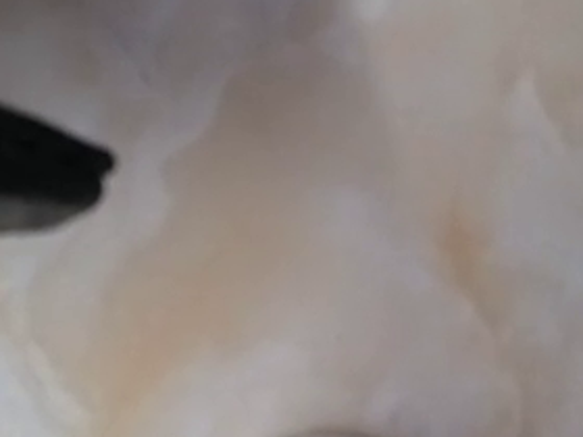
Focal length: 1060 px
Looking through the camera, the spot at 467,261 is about 14.7 cm away.
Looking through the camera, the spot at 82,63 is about 14.5 cm away.
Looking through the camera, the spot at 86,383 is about 15.1 cm away.
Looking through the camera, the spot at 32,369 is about 15.1 cm away.
